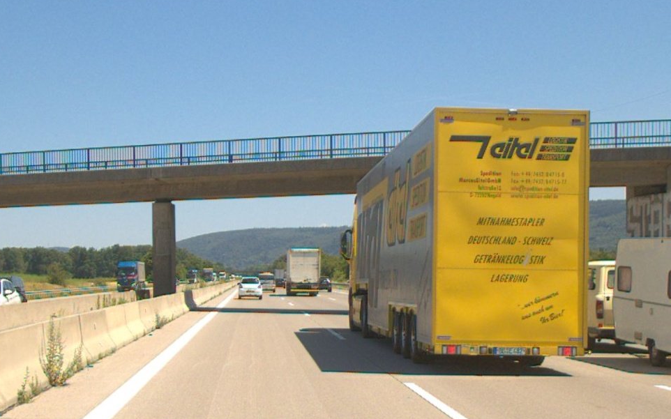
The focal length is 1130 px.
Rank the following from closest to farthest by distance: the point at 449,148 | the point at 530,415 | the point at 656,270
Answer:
1. the point at 530,415
2. the point at 449,148
3. the point at 656,270

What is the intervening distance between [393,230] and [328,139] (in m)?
25.4

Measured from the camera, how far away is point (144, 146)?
51.6m

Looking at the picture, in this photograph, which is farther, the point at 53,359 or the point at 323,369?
the point at 323,369

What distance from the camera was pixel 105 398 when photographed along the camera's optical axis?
13.8 meters

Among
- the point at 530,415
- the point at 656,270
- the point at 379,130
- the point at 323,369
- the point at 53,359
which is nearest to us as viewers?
the point at 530,415

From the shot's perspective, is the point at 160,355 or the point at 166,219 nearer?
the point at 160,355

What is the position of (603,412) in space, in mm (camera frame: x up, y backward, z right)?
(-2222, -12985, 3074)

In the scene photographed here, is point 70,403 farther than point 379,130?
No

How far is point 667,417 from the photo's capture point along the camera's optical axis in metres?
12.7

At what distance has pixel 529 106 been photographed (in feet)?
57.0

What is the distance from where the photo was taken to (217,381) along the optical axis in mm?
16376

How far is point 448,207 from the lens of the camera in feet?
56.3

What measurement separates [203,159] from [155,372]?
40.1 meters

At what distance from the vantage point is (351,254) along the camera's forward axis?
33.1 metres

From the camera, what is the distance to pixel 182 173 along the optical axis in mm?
50768

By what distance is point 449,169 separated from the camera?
56.4 ft

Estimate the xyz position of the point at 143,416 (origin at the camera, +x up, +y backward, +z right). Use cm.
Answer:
(-215, -1209, -209)

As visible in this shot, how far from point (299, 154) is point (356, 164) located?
2673 mm

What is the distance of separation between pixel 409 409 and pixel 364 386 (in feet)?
9.21

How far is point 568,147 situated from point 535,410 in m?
34.1

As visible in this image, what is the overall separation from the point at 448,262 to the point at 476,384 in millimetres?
1862

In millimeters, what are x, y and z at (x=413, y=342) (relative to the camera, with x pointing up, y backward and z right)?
(-2384, -21115, 1452)
